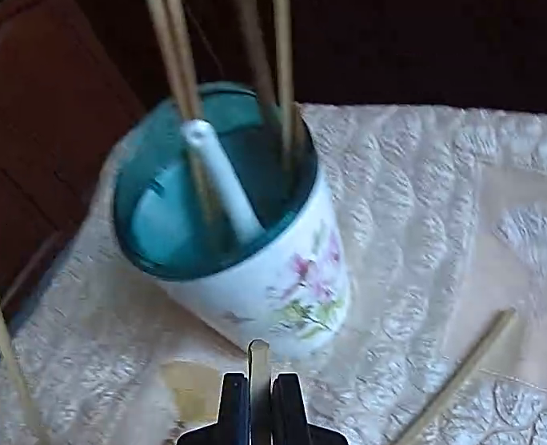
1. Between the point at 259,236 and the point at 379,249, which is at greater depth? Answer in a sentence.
Depth comparison of the point at 259,236 and the point at 379,249: the farther is the point at 379,249.
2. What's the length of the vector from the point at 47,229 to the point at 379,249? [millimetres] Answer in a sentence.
From the point at 47,229 to the point at 379,249 it is 1230 mm.
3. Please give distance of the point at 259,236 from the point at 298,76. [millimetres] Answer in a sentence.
The point at 259,236 and the point at 298,76 are 1009 mm apart.
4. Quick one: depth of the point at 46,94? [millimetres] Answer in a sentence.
The camera depth at the point at 46,94 is 1257 mm.
